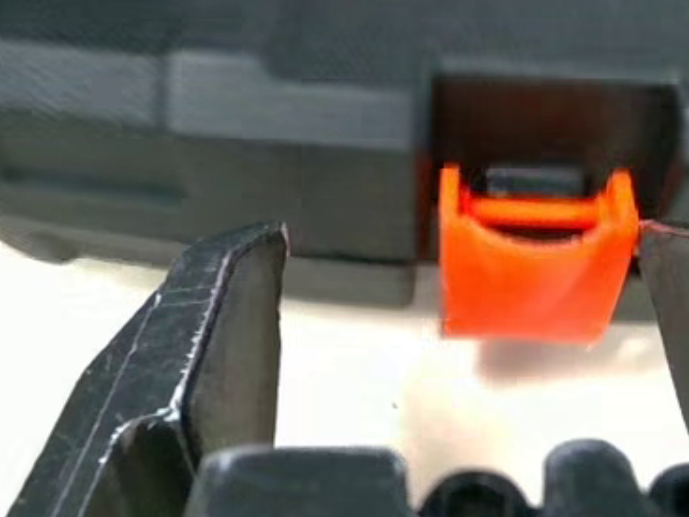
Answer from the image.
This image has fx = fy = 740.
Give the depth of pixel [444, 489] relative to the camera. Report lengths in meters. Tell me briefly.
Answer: Depth: 0.061 m.
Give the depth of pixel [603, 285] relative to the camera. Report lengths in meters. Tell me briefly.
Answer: Depth: 0.113 m.
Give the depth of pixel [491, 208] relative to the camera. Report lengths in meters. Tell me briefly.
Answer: Depth: 0.114 m.
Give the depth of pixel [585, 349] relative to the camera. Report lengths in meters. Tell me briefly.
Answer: Depth: 0.151 m.
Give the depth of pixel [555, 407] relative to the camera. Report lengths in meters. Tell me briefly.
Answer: Depth: 0.146 m.
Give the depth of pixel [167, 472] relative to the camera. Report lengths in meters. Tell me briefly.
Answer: Depth: 0.065 m.
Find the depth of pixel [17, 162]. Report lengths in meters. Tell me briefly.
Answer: Estimated at 0.124 m.
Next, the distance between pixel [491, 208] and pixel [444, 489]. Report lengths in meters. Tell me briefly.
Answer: It comes to 0.062 m.
